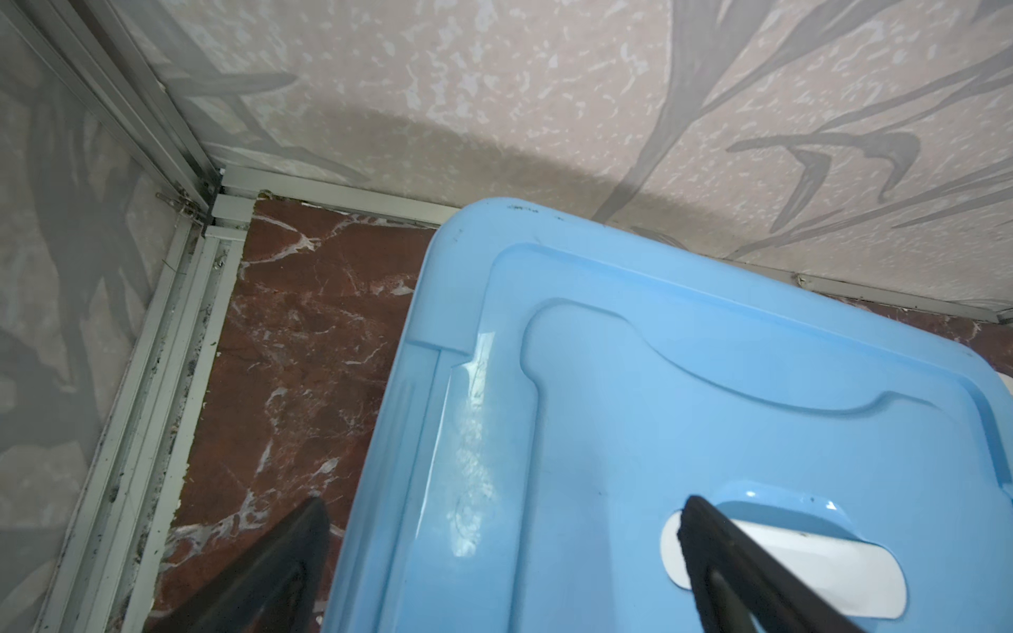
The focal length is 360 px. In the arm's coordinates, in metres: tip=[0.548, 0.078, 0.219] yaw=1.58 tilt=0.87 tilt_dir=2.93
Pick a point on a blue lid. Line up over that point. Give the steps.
Blue lid: pixel (613, 376)
Where the gripper would land: (479, 509)
Offset right in the picture ≈ 0.054 m
Offset up in the picture ≈ 0.045 m
Picture right, in the arm's axes = (cos(yaw), sin(yaw)) = (cos(1.58), sin(1.58)) = (-0.009, 1.000)
Picture up, in the arm's axes = (-sin(yaw), cos(yaw)) = (-1.000, -0.009)
Move = offset right · picture right + offset up · picture up = 0.054 · (-0.009, 1.000) + 0.045 · (-1.000, -0.009) = (-0.045, 0.054) m
New position = tip + move = (0.548, 0.078) + (-0.045, 0.054) = (0.503, 0.132) m
Distance to move = √((-0.045)² + 0.054²) = 0.070 m
Lined up before the move (within 0.02 m)? 0.070 ≥ 0.02, so no
